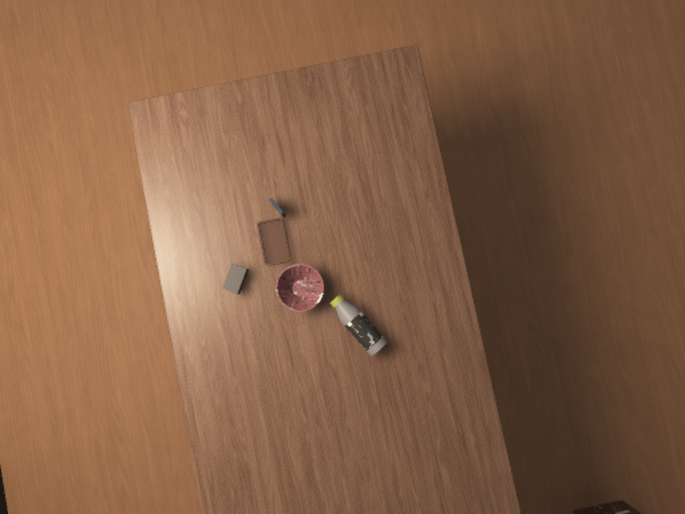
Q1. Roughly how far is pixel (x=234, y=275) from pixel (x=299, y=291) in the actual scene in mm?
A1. 139 millimeters.

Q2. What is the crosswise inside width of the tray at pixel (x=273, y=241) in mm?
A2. 48 millimeters.

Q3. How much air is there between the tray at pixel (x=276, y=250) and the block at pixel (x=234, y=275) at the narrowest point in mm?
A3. 36 millimeters.

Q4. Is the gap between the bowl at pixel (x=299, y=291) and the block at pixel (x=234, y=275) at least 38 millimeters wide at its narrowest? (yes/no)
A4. Yes.

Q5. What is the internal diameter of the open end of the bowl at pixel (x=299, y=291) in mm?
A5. 93 millimeters.

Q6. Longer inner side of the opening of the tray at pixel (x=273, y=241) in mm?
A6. 88 millimeters.

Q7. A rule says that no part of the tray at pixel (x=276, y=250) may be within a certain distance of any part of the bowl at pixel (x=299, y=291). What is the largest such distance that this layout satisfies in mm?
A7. 27 millimeters.

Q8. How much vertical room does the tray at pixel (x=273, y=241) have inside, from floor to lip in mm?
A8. 8 millimeters.

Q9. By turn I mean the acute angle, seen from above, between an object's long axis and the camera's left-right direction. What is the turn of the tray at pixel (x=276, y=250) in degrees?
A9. 79 deg.

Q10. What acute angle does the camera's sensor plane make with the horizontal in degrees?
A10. 4 deg.

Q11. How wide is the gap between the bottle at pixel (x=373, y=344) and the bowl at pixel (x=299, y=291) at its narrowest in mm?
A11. 23 millimeters.

